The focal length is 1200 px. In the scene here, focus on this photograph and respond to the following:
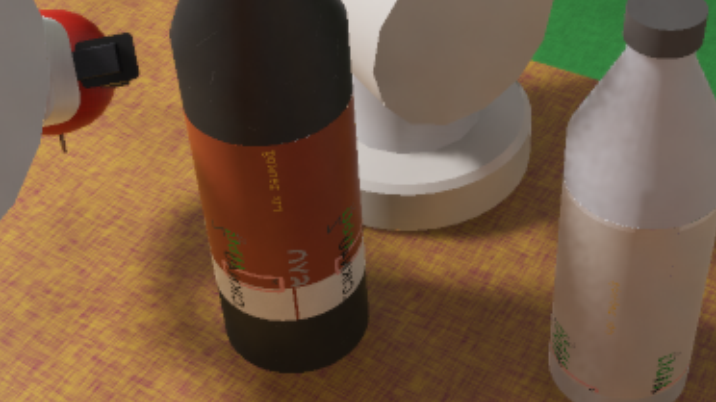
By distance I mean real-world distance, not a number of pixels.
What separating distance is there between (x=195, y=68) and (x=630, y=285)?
20.4cm

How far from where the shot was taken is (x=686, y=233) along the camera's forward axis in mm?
492

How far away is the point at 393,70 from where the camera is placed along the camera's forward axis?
1.936 feet

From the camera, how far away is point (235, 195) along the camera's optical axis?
20.59 inches

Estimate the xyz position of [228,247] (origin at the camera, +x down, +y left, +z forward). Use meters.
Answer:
(0.021, 0.060, 0.552)

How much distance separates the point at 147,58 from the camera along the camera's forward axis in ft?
2.654

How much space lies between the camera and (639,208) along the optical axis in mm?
481

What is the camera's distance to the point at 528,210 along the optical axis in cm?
67.9

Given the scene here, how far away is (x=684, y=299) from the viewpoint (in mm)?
522

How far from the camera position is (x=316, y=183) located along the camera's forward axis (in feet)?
1.714

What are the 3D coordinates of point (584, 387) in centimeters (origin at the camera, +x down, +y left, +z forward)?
(8.8, -10.6, 56.8)

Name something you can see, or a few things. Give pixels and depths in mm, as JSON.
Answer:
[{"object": "bottle", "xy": [266, 89], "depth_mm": 480}]

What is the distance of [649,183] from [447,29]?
0.523ft
